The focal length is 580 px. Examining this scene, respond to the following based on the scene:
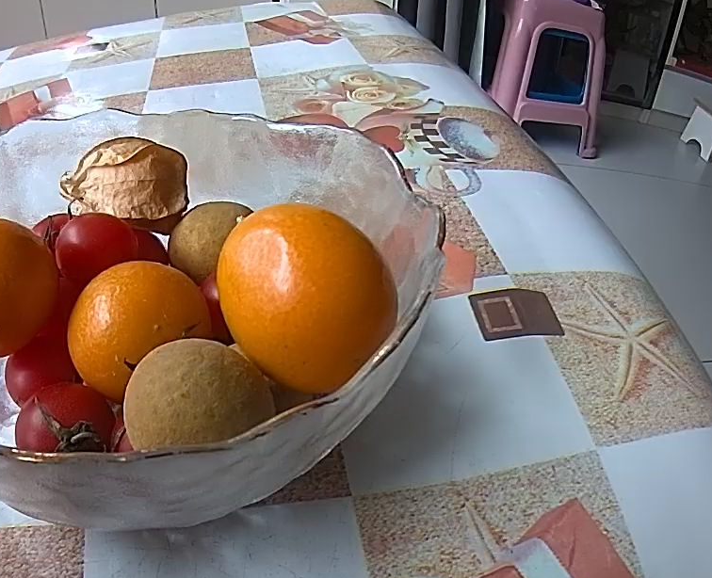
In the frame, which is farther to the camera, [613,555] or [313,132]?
[313,132]

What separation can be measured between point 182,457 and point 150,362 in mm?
25

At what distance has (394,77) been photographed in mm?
313

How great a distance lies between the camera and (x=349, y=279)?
10.0 cm

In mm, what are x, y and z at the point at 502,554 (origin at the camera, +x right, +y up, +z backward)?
(33, -56, -113)

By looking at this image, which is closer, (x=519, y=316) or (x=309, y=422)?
(x=309, y=422)

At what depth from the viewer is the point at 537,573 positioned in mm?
110

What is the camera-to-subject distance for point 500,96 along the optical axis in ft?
4.90

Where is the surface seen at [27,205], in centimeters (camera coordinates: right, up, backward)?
(-9.1, 2.8, -14.6)

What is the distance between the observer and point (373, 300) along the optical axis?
0.331 ft

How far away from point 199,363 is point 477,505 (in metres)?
0.07

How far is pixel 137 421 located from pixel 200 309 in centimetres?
3.5

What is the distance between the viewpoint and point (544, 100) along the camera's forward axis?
1.49 meters

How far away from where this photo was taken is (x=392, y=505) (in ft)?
0.40

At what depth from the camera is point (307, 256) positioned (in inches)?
3.97

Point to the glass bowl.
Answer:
(169,491)

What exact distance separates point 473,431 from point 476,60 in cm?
146.6

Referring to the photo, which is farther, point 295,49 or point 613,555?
point 295,49
